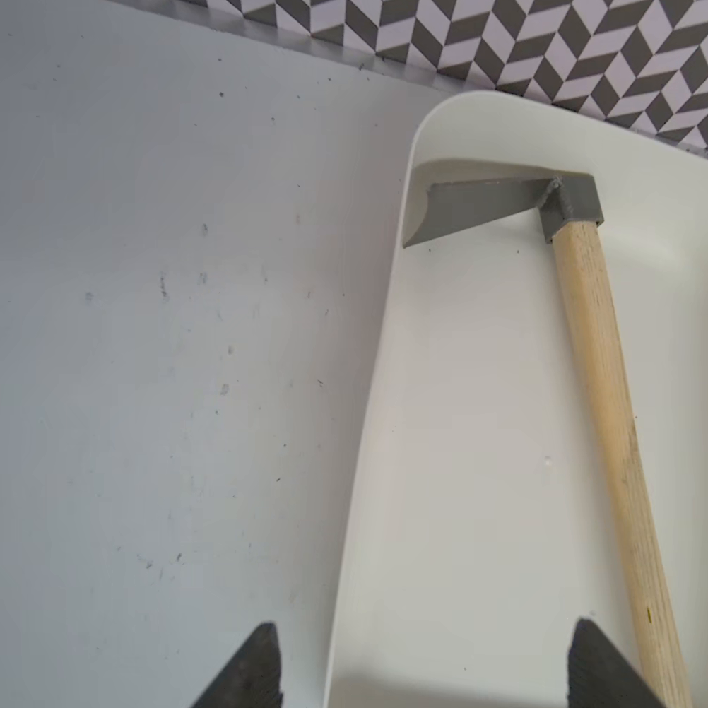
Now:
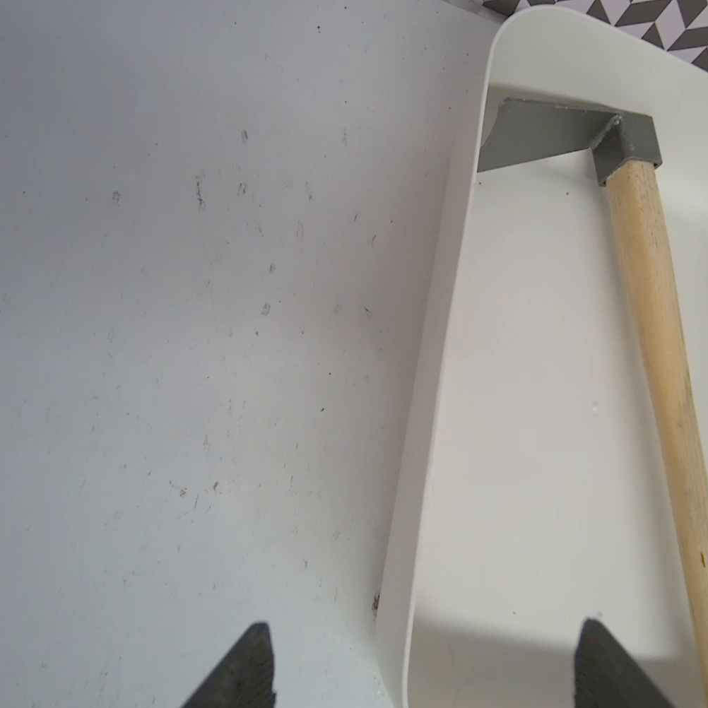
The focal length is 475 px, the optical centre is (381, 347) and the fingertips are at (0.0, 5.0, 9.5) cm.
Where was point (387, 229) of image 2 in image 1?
[338, 304]
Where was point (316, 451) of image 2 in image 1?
[272, 519]
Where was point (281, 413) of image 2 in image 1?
[239, 486]
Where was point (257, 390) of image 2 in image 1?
[217, 465]
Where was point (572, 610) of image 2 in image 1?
[521, 665]
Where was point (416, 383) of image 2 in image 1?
[364, 451]
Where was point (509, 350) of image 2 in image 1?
[457, 412]
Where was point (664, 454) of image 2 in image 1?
[612, 510]
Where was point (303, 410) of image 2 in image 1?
[260, 481]
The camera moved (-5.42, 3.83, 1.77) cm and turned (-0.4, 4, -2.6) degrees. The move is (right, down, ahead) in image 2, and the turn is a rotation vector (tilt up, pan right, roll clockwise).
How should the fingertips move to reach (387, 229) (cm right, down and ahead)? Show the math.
Match in image 1: (338, 304)
Lens distortion: small
Corrected for the turn = (338, 304) rotated by (0.4, -4, 2.6) degrees = (306, 298)
Shift in x = 306 - 387 = -81 px
Pixels from centre = 306 - 381 = -75 px
Depth = (focal length · move right - pixels from centre · move ahead) / shift = (475 · (-5.42) - (-75) · 1.77) / (-81) = (-2574.5 - (-132.75)) / (-81) = -2441.75 / (-81) = 30.1 cm
Right of the camera ≈ 0.4 cm
Down from the camera ≈ -7.0 cm
Offset = (right, down, depth) - fingertips = (0.4, -7.0, 30.1) - (0.0, 5.0, 9.5) = (0.4, -12.0, 20.6) cm
Between the fingers? no
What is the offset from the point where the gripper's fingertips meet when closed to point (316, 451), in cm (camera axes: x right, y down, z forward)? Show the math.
Match in image 1: (272, 519)
Lens distortion: small
Corrected for the turn = (272, 519) rotated by (0.4, -4, 2.6) degrees = (229, 513)
Shift in x = 229 - 316 = -87 px
Pixels from centre = 229 - 381 = -152 px
Depth = (focal length · move right - pixels from centre · move ahead) / shift = (475 · (-5.42) - (-152) · 1.77) / (-87) = (-2574.5 - (-269.04)) / (-87) = -2305.46 / (-87) = 26.5 cm
Right of the camera ≈ -3.7 cm
Down from the camera ≈ 5.4 cm
Offset = (right, down, depth) - fingertips = (-3.7, 5.4, 26.5) - (0.0, 5.0, 9.5) = (-3.7, 0.4, 17.0) cm
Between the fingers? no
